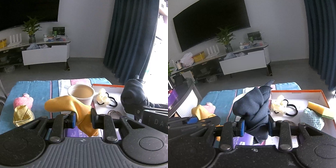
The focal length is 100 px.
Q1. The dark navy cloth seen at (253, 105) vs the point at (302, 20): is the first one farther from the camera?
A1. nope

Q2. i need the depth for the point at (258, 134)
A2. The camera sees the point at (258, 134) at a depth of 4.6 in.

Q3. Work out how far the point at (310, 123) is from the camera's viewpoint.
A3. From where the picture was taken, the point at (310, 123) is about 9.4 in away.

Q4. Has the point at (211, 158) got more than 1.2 in of space between it and the camera?
A4. yep

Q5. How far does the camera sit from the point at (299, 41)?
A5. From where the picture was taken, the point at (299, 41) is about 54.9 in away.

Q6. How far is the point at (256, 125) from me, looking through this camera?
A6. From the lens, the point at (256, 125) is about 4.3 in away.

